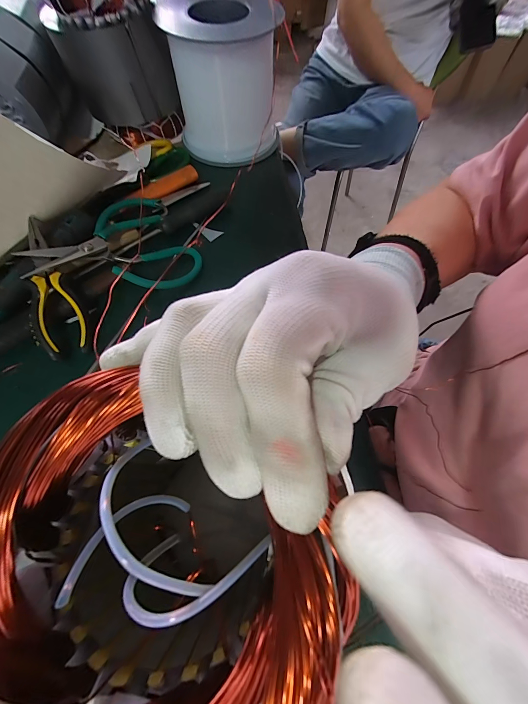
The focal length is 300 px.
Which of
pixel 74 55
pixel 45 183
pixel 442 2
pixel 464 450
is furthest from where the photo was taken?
pixel 442 2

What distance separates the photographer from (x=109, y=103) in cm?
43.2

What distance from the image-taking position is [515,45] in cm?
135.5

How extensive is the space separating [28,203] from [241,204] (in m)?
0.242

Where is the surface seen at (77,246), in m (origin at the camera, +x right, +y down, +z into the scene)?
(-0.205, -0.117, 0.330)

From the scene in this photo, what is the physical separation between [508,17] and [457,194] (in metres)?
1.803

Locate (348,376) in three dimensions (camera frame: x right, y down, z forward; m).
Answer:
(0.032, 0.009, 0.112)

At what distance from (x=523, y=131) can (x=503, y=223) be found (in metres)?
0.065

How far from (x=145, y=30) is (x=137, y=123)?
0.107m

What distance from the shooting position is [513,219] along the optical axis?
227 mm

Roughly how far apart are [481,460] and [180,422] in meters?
0.245

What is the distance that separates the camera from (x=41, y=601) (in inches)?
4.65

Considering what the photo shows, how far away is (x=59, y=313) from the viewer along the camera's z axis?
1.131 ft

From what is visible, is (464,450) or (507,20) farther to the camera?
(507,20)

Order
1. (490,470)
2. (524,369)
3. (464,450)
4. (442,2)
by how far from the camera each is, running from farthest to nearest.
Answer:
(442,2) > (464,450) > (490,470) > (524,369)

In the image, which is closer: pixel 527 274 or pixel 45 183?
pixel 527 274

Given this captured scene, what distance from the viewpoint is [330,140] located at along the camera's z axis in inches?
28.04

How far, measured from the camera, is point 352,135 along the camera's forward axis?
2.205ft

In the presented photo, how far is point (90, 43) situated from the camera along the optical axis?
1.206 ft

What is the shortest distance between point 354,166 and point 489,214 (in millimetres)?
620

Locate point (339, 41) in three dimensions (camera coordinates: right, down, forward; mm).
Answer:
(242, -984, 919)

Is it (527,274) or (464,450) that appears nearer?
(527,274)

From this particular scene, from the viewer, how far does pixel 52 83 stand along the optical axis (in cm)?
42.6
